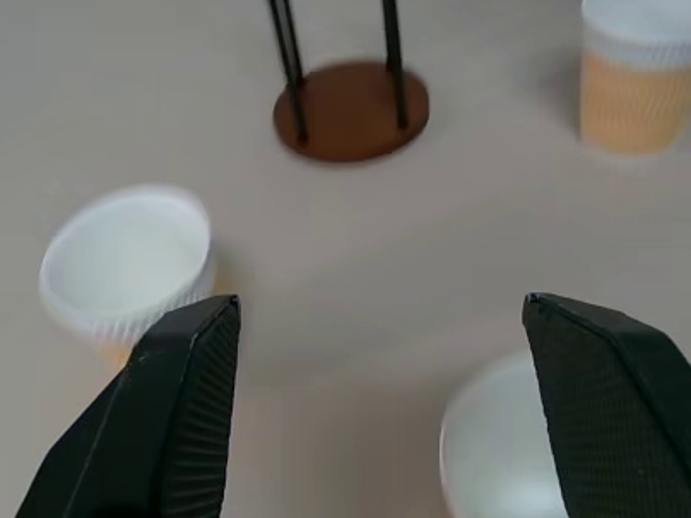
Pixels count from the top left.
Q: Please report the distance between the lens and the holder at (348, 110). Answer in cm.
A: around 42.5cm
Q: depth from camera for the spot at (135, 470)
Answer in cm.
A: around 6.2cm
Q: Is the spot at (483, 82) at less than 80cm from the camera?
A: yes
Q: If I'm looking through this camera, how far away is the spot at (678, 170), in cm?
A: around 37.1cm
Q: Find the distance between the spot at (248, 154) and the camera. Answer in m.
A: around 0.428m
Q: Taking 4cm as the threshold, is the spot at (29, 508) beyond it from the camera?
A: yes
